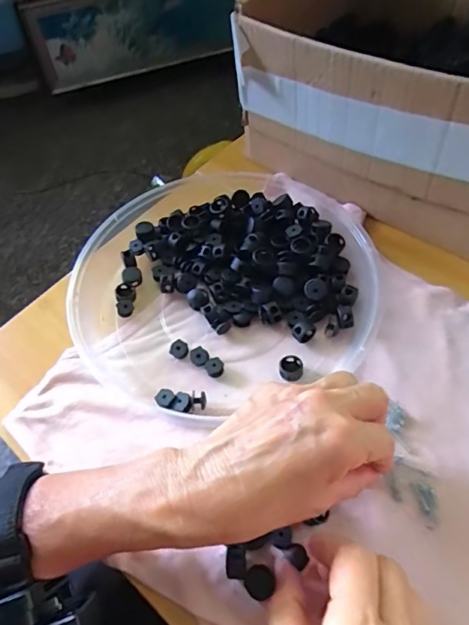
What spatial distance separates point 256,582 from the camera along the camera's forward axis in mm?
278

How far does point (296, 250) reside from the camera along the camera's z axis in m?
0.38

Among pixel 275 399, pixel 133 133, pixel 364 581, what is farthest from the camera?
pixel 133 133

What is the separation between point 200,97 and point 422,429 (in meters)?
1.30

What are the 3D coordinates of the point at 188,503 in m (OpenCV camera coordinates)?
(-0.022, 0.091, 0.233)

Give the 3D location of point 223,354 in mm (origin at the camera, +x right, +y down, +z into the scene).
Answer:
(-8, 32, 368)

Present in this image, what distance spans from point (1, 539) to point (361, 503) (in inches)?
7.97

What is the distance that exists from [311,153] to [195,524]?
32.1cm

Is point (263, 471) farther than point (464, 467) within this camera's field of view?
No

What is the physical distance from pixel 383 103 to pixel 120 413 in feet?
0.95

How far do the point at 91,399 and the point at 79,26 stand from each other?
1.23m

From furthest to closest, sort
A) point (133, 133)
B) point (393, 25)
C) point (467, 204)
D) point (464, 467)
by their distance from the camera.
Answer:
point (133, 133) → point (393, 25) → point (467, 204) → point (464, 467)

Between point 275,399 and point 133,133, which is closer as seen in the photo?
point 275,399

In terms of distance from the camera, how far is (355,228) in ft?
1.29

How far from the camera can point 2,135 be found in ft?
4.49

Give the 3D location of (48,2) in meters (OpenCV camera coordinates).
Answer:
(-0.471, -0.785, 1.171)

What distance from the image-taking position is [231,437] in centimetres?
24.9

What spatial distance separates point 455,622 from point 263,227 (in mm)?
290

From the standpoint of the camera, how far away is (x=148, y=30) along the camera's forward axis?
1288mm

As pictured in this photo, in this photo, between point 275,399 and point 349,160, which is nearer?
point 275,399

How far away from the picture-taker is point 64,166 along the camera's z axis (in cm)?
127.3

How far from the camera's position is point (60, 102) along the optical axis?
4.491 ft

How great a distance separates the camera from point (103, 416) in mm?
345
